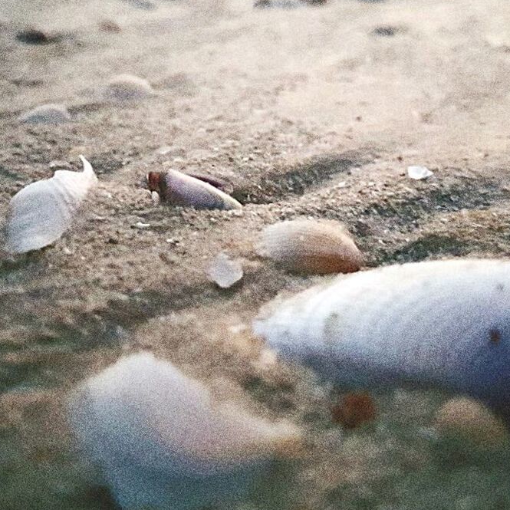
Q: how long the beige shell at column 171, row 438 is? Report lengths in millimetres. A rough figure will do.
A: 26 millimetres end to end.
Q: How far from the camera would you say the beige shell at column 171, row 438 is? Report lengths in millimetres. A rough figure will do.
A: I'd estimate 143 millimetres.
